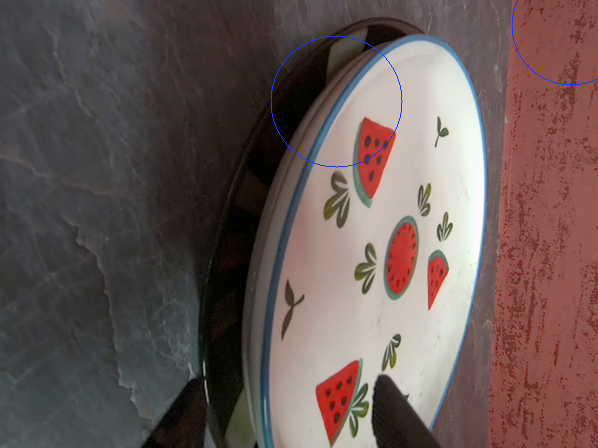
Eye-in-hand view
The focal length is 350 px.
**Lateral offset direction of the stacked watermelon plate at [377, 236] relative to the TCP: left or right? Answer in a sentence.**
Measured against the claw, the stacked watermelon plate at [377, 236] lies right.

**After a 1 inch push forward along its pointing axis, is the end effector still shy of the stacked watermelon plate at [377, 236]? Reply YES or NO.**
YES

